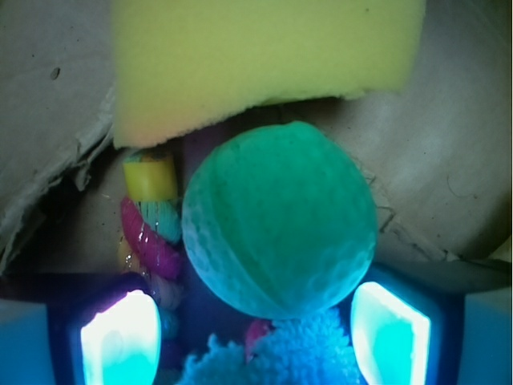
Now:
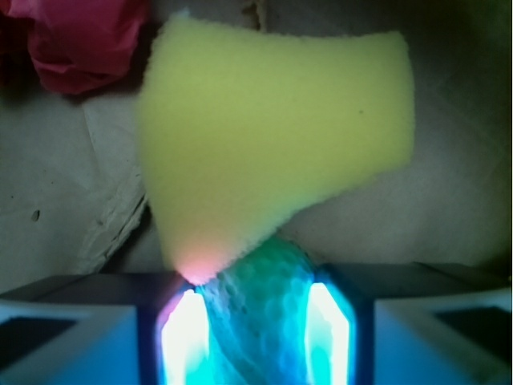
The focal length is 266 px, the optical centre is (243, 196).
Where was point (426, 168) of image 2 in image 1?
[437, 60]
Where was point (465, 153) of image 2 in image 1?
[471, 52]
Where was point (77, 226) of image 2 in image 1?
[96, 84]
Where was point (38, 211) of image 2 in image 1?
[57, 69]
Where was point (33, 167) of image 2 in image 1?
[57, 27]
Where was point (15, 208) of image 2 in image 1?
[35, 67]
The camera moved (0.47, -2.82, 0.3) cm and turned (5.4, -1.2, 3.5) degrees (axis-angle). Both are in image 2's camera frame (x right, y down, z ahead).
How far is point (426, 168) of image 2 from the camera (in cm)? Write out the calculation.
Match in image 1: (437, 60)
Lens distortion: too large to triangulate
Estimated depth ≈ 7.0 cm
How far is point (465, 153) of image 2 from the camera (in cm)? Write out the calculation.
Match in image 1: (471, 52)
Lens distortion: too large to triangulate
Estimated depth ≈ 7.0 cm
